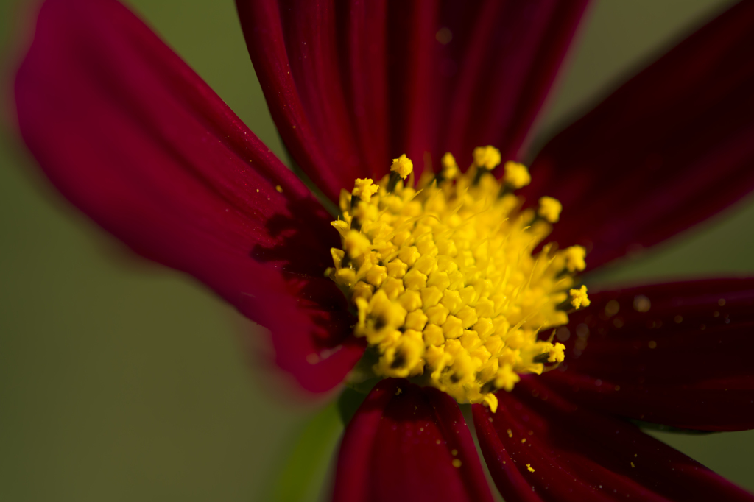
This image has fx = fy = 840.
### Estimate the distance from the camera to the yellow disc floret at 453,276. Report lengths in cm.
3.7

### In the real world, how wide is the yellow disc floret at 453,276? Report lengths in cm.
1.2

